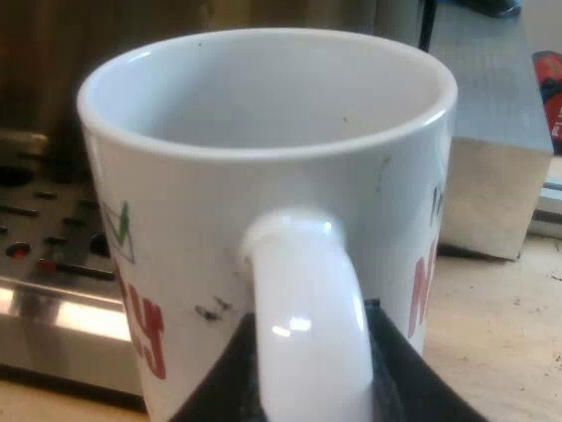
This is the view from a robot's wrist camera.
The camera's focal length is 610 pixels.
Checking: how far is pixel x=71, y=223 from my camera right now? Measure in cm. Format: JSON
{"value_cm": 31.1}
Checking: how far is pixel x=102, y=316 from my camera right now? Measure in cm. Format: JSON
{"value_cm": 25.4}
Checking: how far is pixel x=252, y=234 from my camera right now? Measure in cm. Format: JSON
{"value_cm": 11.1}
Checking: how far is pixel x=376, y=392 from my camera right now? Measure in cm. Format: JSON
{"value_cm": 8.3}
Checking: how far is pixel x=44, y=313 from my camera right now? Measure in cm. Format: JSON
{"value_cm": 25.7}
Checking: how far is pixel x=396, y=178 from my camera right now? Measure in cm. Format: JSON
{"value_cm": 12.5}
